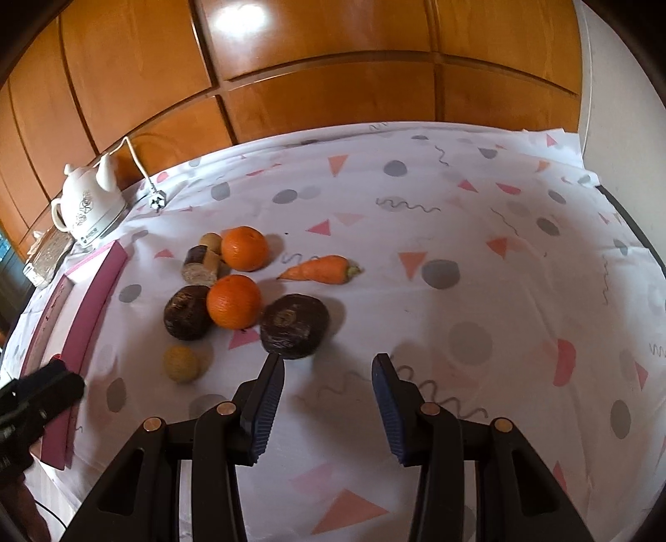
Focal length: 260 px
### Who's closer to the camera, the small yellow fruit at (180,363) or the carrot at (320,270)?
small yellow fruit

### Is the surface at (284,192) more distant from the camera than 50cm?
No.

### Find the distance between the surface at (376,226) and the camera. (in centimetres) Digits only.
22.4

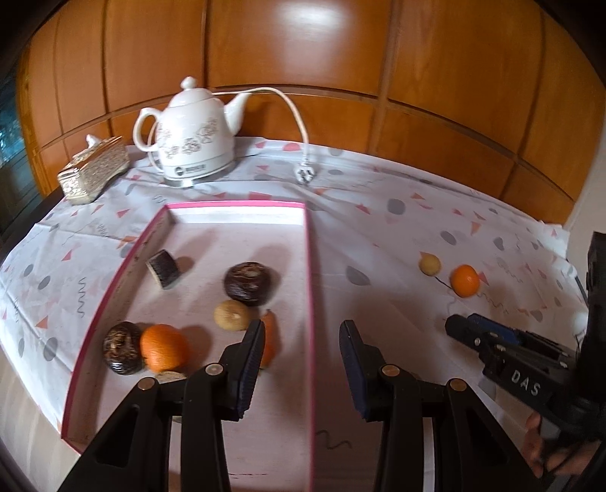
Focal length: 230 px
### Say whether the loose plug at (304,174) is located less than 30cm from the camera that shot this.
No.

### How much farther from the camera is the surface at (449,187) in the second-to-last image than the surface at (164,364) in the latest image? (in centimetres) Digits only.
12.4

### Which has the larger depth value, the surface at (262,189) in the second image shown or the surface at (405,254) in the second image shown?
surface at (262,189) in the second image shown

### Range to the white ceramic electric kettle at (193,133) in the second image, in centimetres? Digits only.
29.9

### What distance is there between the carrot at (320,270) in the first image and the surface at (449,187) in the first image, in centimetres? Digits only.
18.9

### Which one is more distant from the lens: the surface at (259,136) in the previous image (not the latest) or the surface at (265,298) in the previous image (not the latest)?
surface at (259,136) in the previous image (not the latest)

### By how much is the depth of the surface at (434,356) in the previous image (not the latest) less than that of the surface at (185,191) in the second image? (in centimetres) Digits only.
20.5

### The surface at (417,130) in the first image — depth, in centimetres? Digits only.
35.2

